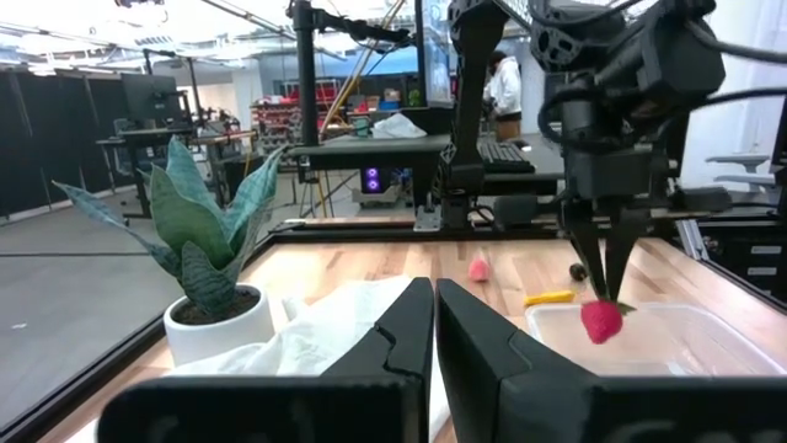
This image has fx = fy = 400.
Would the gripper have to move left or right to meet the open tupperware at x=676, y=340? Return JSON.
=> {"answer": "right"}
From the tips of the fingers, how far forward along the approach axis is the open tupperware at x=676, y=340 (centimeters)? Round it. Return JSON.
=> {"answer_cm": 24}
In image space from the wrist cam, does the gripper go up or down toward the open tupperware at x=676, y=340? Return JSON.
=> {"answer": "down"}
